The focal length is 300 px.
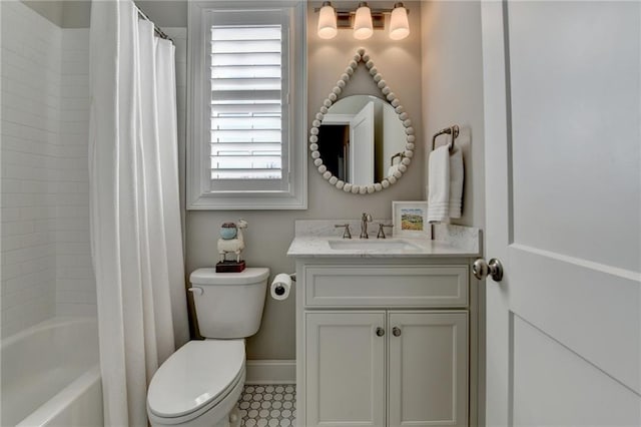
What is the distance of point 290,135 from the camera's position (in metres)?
1.88

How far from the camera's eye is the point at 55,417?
1006mm

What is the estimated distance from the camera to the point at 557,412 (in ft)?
2.03

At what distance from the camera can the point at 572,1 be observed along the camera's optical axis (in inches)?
21.9

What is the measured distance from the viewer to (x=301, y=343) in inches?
49.8

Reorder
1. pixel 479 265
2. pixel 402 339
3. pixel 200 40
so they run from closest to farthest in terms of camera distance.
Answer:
pixel 479 265 < pixel 402 339 < pixel 200 40

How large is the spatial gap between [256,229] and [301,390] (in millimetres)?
946

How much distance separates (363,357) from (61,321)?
159cm

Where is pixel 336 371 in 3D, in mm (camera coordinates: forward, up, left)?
(1269, -672, -66)

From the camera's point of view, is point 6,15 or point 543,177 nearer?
point 543,177

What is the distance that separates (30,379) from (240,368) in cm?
108

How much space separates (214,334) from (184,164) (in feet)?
3.39

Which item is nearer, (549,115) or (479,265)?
(549,115)

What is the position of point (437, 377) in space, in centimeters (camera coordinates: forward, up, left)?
(126, -69, -49)

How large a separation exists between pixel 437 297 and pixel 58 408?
1.46 metres

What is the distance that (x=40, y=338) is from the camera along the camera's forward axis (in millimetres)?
1515

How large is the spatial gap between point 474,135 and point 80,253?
2081 millimetres

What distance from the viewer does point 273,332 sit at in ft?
6.15

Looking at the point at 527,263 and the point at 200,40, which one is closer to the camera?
the point at 527,263

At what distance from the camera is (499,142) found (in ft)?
2.65

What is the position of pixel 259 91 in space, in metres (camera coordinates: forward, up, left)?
(1.86, 0.76, 0.38)

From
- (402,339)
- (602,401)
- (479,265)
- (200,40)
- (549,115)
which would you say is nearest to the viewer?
(602,401)

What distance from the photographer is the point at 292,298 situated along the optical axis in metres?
1.88
